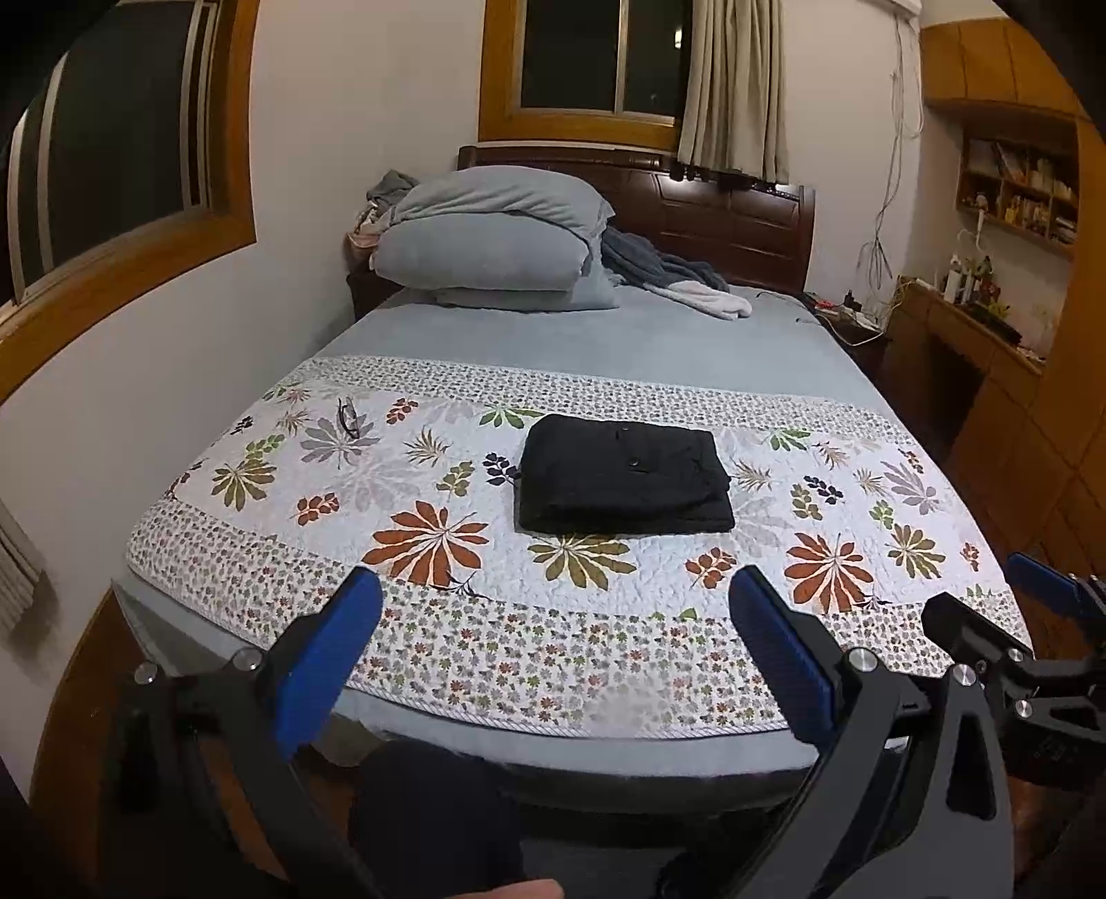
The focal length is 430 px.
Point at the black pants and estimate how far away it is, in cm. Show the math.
Pixel: (623, 476)
Edge pixels: (516, 476), (728, 476)
Span in the image = 728 − 516 = 212 px
Physical span ≈ 34.9 cm
Distance from the camera = focal length × physical span ÷ span in the image = 430 × 34.9 ÷ 212 = 70.8 cm
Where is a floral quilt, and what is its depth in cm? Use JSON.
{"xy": [429, 609], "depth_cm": 50.3}
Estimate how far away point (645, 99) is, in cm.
162.5
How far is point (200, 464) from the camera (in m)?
0.664
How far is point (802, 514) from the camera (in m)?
0.663
